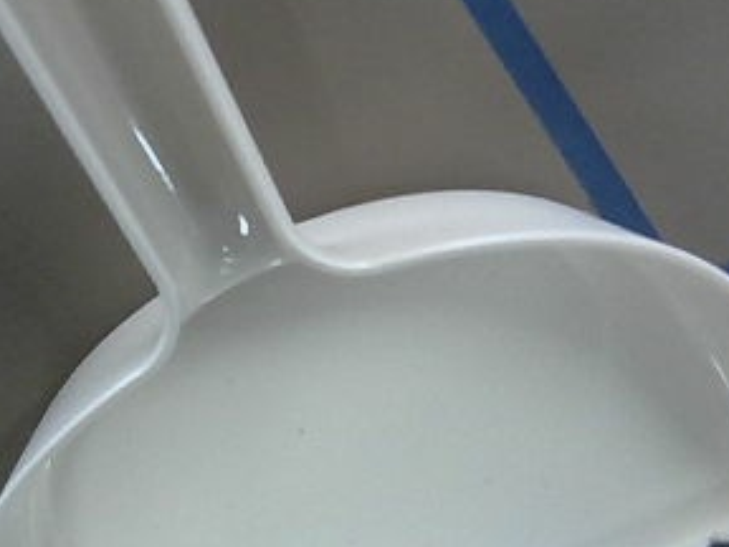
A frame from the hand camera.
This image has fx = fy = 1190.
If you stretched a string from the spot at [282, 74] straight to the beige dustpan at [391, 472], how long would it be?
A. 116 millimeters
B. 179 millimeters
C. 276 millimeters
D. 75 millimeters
A
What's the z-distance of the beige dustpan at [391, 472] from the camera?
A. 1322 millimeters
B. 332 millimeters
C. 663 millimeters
B
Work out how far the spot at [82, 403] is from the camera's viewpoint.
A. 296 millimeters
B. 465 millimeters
A
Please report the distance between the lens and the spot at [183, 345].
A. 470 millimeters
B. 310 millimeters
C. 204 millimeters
B
